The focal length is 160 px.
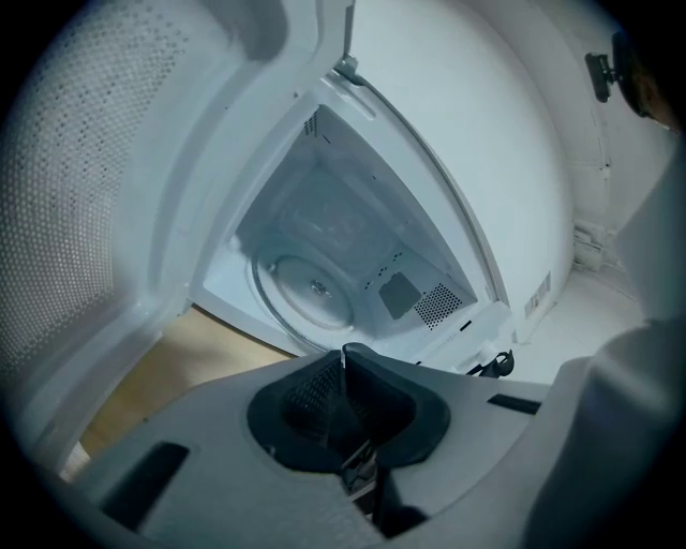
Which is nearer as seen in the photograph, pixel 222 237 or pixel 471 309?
pixel 222 237

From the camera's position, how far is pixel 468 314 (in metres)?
0.195

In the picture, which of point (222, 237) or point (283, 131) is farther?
point (222, 237)

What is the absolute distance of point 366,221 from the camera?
37.3cm

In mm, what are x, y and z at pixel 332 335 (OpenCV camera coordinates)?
(-14, 93, 229)

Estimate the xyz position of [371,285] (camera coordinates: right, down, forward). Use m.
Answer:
(0.075, 0.035, 0.412)

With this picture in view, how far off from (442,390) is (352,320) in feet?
0.817

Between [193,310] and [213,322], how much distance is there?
0.026m

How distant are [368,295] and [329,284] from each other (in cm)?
11.4

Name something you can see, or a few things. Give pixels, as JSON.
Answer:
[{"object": "glass turntable plate", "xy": [312, 295]}]

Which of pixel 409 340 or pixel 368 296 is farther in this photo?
pixel 368 296

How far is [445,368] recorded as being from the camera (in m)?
0.206

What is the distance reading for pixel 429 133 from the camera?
0.293 feet

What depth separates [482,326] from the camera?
19.3 centimetres

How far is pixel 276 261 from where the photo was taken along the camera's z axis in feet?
0.853

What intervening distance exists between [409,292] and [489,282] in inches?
5.78

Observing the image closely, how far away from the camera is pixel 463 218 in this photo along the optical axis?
0.413ft

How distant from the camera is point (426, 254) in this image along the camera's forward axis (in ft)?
0.977
